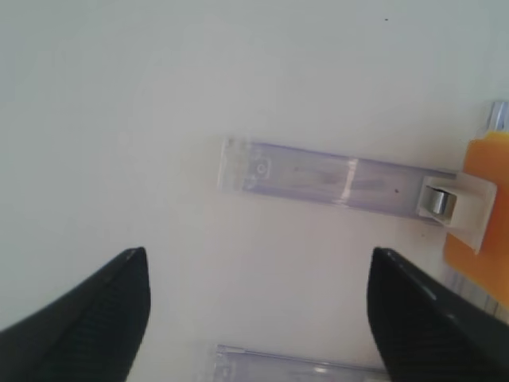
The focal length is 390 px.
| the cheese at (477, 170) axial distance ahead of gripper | 11.6 centimeters. |
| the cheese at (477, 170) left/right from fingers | Right: 13.3 centimeters. |
